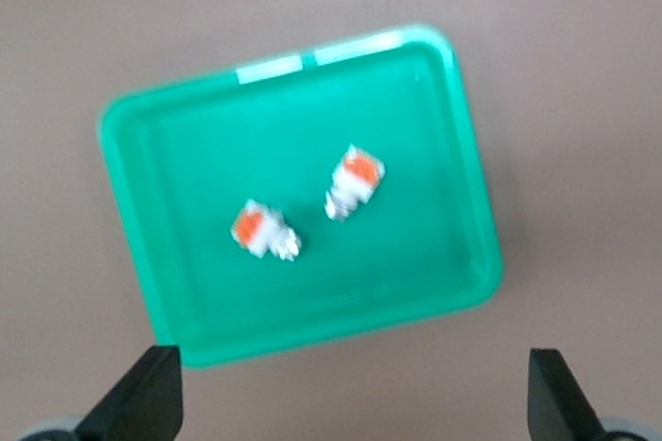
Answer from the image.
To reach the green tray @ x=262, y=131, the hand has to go left.
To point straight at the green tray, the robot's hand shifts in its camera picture up.
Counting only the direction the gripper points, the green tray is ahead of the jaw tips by 40.3 cm.
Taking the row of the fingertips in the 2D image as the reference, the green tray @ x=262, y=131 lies above it.
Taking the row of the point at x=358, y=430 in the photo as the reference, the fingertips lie above it.
